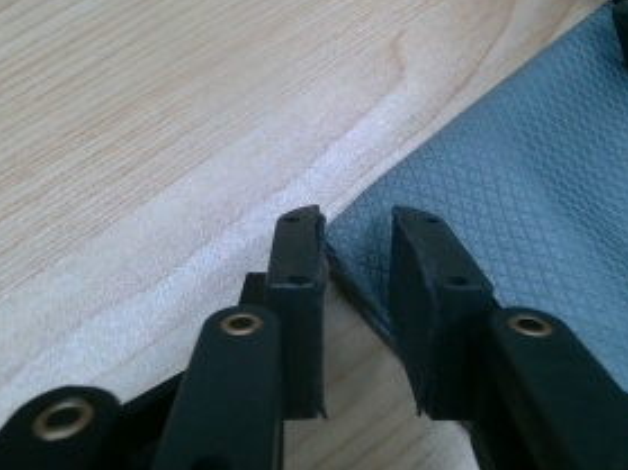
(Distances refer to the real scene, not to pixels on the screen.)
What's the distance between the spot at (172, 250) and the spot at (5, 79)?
2.9 inches
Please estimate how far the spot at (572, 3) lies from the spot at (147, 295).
6.0 inches
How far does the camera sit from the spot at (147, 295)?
4.4 inches
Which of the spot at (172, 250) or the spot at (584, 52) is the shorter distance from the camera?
the spot at (172, 250)
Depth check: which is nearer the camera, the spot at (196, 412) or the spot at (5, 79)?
the spot at (196, 412)
